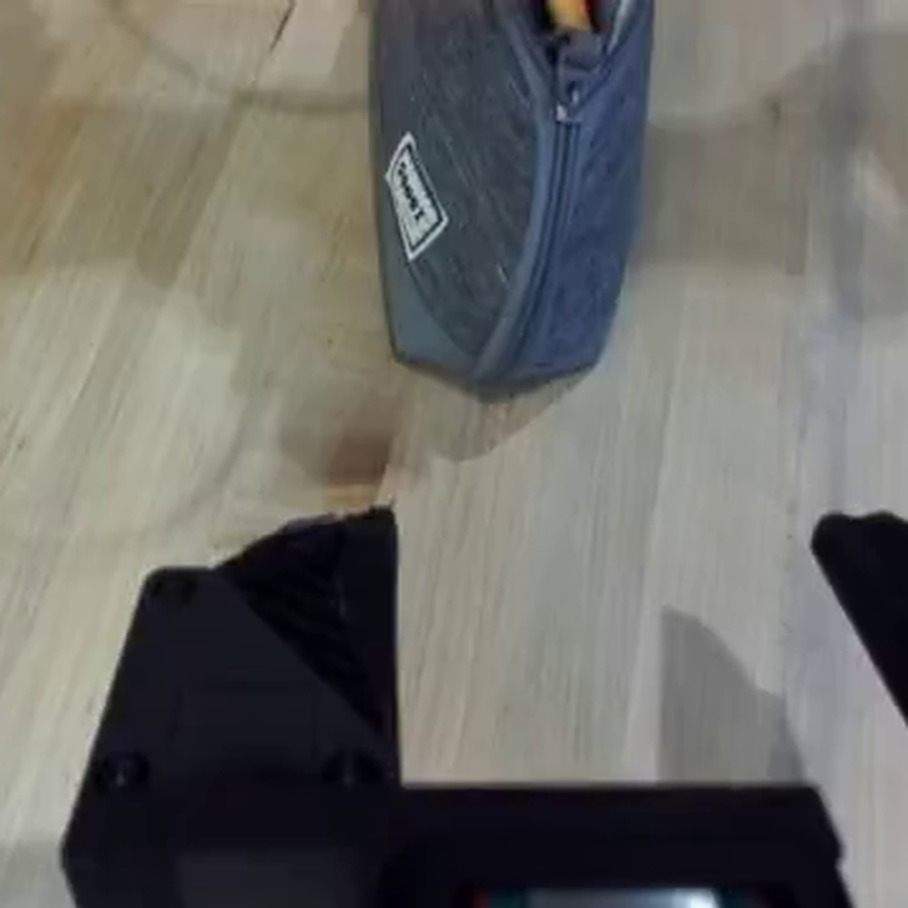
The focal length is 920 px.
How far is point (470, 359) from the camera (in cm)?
30.0
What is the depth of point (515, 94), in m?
0.26
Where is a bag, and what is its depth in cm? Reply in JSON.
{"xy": [513, 99], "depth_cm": 26.0}
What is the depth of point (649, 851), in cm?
7.0
